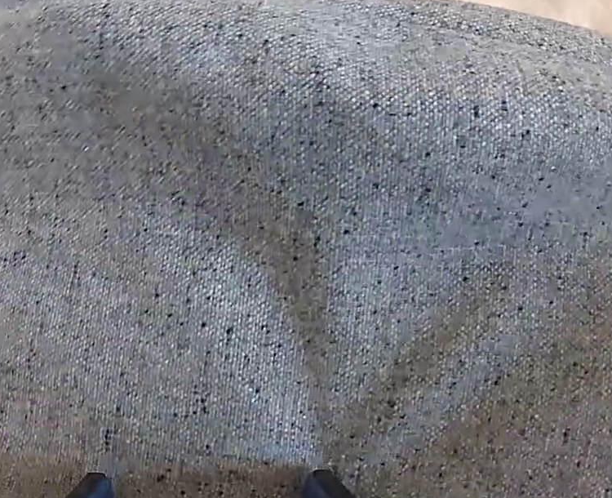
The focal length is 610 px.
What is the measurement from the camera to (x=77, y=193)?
0.183 metres

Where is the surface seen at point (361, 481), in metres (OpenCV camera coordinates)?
(0.016, 0.061, 0.153)

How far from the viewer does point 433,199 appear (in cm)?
17.9

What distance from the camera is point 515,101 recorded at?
179 mm

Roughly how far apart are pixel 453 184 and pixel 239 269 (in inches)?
2.73

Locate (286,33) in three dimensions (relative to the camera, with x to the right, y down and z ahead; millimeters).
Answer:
(-5, -69, 186)

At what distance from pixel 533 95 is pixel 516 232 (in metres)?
0.044

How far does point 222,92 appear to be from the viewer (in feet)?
0.608

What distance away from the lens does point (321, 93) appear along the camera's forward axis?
183 mm

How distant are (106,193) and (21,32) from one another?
0.242 ft

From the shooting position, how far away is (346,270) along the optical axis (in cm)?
17.4

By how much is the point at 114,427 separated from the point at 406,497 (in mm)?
85

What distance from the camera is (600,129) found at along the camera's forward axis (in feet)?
0.581

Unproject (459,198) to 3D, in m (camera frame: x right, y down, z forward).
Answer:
(0.046, -0.016, 0.179)

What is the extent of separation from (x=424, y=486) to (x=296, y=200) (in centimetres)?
8.9

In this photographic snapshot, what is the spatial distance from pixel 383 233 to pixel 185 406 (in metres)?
0.076

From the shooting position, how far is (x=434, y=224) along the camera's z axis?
17.7 cm

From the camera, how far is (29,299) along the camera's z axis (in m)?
0.174
